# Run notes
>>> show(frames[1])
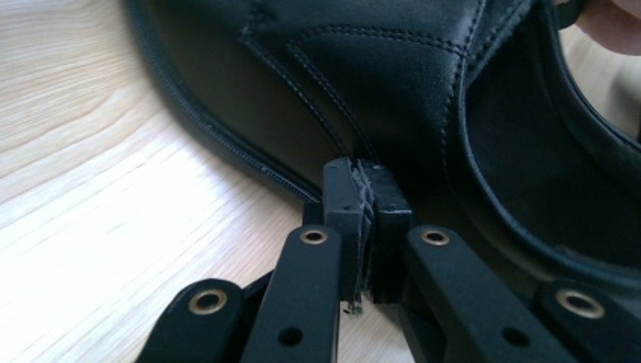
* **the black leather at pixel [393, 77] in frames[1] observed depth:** 3.8 in.
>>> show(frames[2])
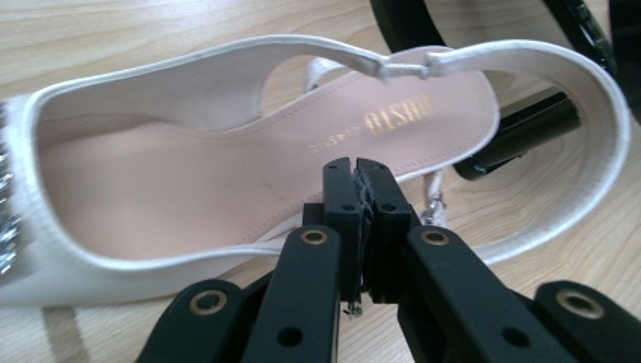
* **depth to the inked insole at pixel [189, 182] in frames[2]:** 5.7 in.
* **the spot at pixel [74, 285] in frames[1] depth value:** 4.5 in.
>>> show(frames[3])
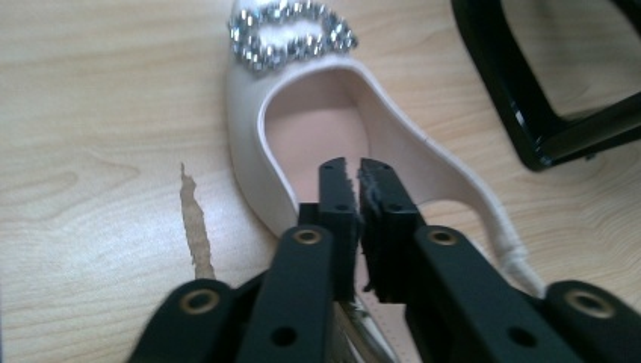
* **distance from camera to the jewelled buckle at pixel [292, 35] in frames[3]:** 5.9 in.
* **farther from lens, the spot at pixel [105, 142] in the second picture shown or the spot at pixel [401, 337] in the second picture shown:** The spot at pixel [401, 337] in the second picture shown.
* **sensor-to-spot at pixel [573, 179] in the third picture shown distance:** 9.4 in.
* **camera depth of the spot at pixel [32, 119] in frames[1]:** 5.1 in.
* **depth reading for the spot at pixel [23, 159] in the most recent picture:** 5.6 in.
